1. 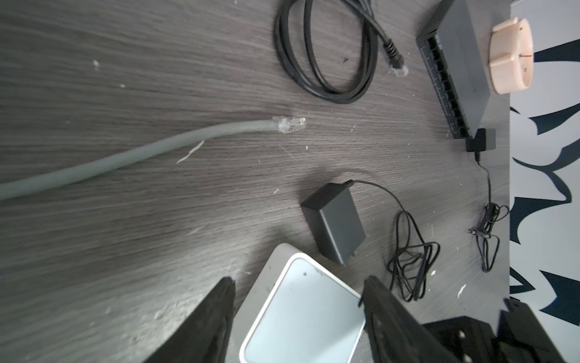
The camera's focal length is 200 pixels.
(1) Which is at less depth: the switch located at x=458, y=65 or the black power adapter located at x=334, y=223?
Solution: black power adapter
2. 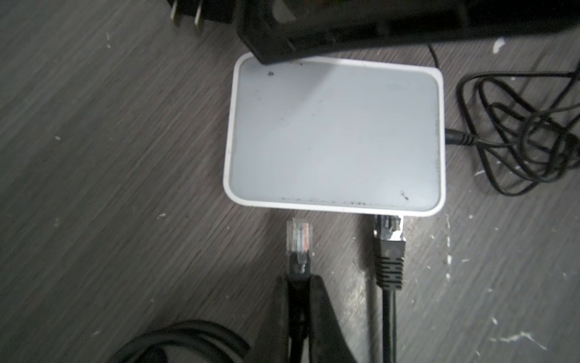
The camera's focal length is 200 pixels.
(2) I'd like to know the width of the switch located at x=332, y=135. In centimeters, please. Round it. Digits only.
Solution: 7
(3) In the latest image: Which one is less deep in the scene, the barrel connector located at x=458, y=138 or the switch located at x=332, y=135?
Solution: switch
